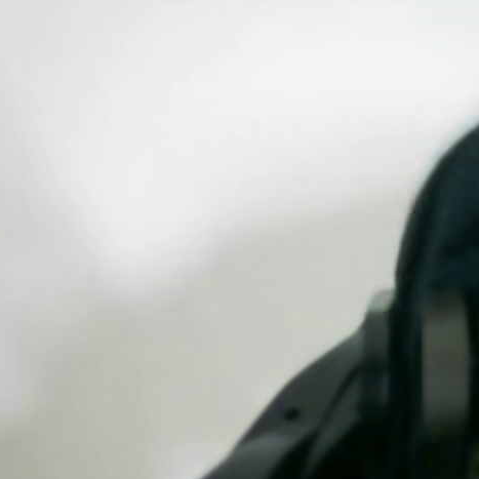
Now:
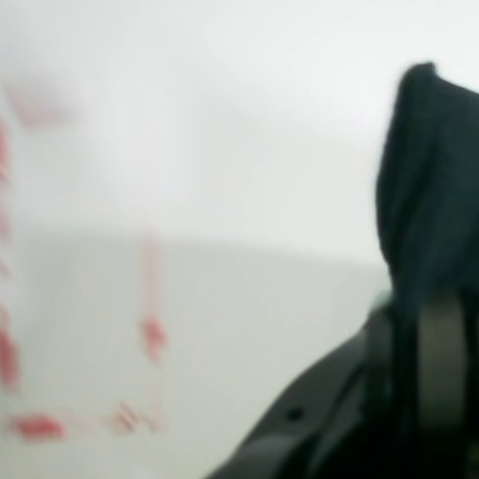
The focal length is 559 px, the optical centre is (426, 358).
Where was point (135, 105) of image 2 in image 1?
out of view
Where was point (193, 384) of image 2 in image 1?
out of view
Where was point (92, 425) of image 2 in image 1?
out of view
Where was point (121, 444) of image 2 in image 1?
out of view
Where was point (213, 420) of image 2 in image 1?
out of view
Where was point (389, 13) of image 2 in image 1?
out of view
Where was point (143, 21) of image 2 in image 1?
out of view
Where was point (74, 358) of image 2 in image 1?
out of view
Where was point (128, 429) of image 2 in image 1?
out of view
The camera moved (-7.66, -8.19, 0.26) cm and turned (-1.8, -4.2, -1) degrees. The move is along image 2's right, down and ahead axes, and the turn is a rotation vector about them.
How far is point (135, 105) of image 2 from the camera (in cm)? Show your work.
In image 1: out of view, so can't triangulate
Estimated depth ≈ 28.4 cm
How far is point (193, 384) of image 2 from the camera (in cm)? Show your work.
In image 1: out of view, so can't triangulate
Estimated depth ≈ 25.1 cm
